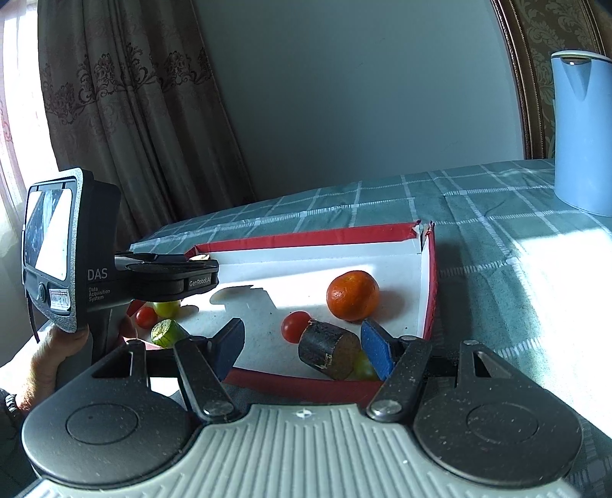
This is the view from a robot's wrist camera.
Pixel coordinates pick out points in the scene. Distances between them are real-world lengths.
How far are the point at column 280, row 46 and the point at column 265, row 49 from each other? 80 millimeters
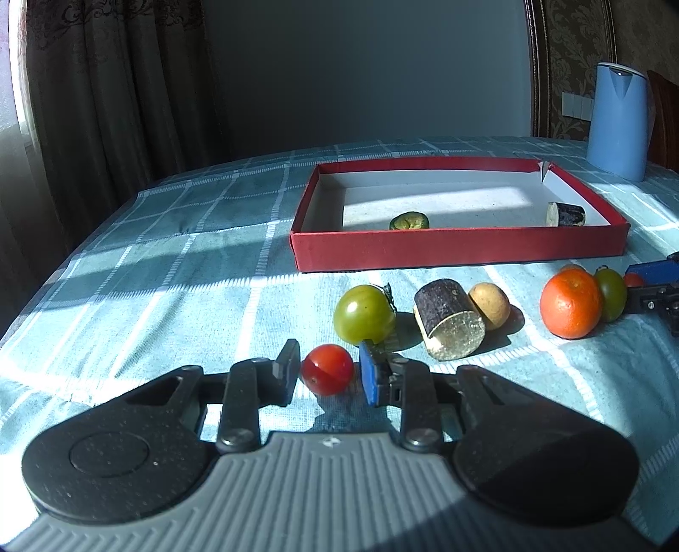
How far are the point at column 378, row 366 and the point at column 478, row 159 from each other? 351 millimeters
